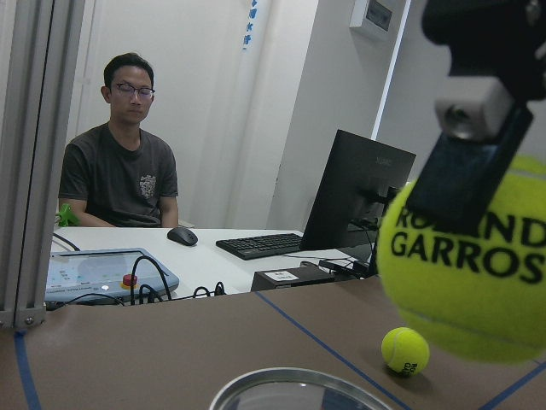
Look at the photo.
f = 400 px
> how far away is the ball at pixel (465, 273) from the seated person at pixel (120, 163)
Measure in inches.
61.2
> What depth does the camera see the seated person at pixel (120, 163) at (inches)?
61.3
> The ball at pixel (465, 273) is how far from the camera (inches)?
6.9
